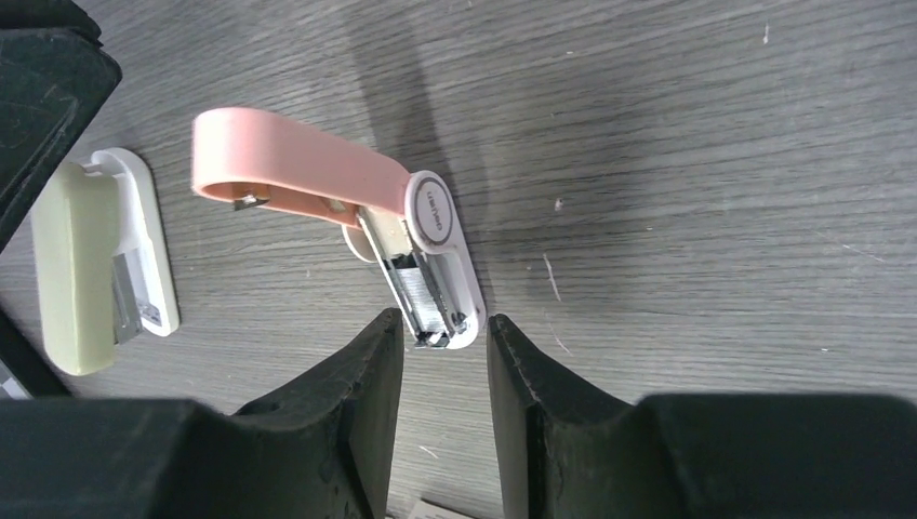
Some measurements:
In the left-right direction, the white stapler located at (151, 314) is displaced from the claw by 16.3 centimeters left.
The pale green stapler located at (76, 271) lies ahead of the gripper tips, along the gripper axis, by 4.5 centimeters.
The white stapler located at (151, 314) lies ahead of the gripper tips, along the gripper axis, by 6.3 centimeters.
I need to move sideways to line up with the pale green stapler located at (76, 271), and the move is 16.0 centimeters left.
To center on the pink stapler located at (292, 162), the arm must translate left.
